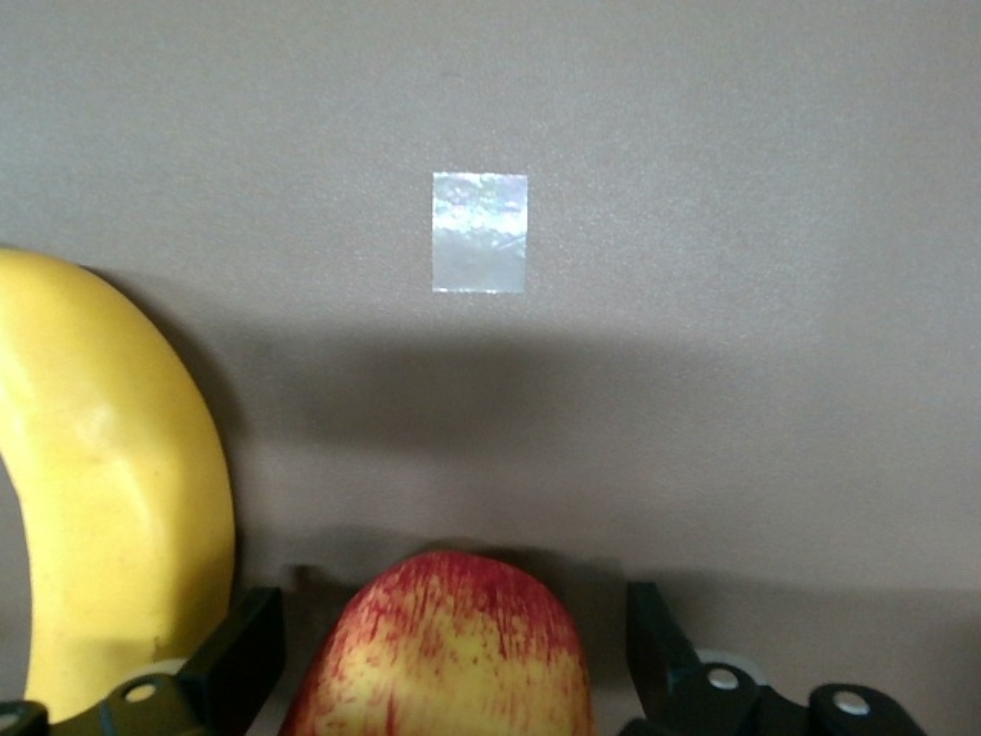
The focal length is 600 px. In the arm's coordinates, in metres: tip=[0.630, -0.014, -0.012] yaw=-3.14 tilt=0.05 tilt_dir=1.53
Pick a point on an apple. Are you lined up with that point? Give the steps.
Apple: pixel (442, 649)
Where the gripper would land: (457, 599)
Offset right in the picture ≈ 0.001 m
Offset up in the picture ≈ 0.017 m (as if seen from straight overhead; perspective puts the point's pixel below the landing spot)
Picture right, in the arm's axes = (cos(yaw), sin(yaw)) = (cos(-3.14), sin(-3.14)) = (-1.000, -0.002)
Picture up, in the arm's axes = (-sin(yaw), cos(yaw)) = (0.002, -1.000)
Move = offset right × picture right + offset up × picture up = 0.001 × (-1.000, -0.002) + 0.017 × (0.002, -1.000) = (-0.001, -0.017) m
Goal = tip + move = (0.630, -0.014) + (-0.001, -0.017) = (0.629, -0.031) m
Length of the move = √((-0.001)² + (-0.017)²) = 0.017 m
Lined up (within 0.02 m)? 0.017 < 0.02, so yes
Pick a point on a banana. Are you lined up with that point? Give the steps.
Banana: pixel (112, 491)
Where the gripper would land: (457, 599)
Offset right in the picture ≈ -0.070 m
Offset up in the picture ≈ 0.044 m
Picture right, in the arm's axes = (cos(yaw), sin(yaw)) = (cos(-3.14), sin(-3.14)) = (-1.000, -0.002)
Picture up, in the arm's axes = (-sin(yaw), cos(yaw)) = (0.002, -1.000)
Move = offset right × picture right + offset up × picture up = -0.070 × (-1.000, -0.002) + 0.044 × (0.002, -1.000) = (0.070, -0.044) m
Goal = tip + move = (0.630, -0.014) + (0.070, -0.044) = (0.700, -0.058) m
Length of the move = √(0.070² + (-0.044)²) = 0.083 m
Lined up (within 0.02 m)? 0.083 ≥ 0.02, so no
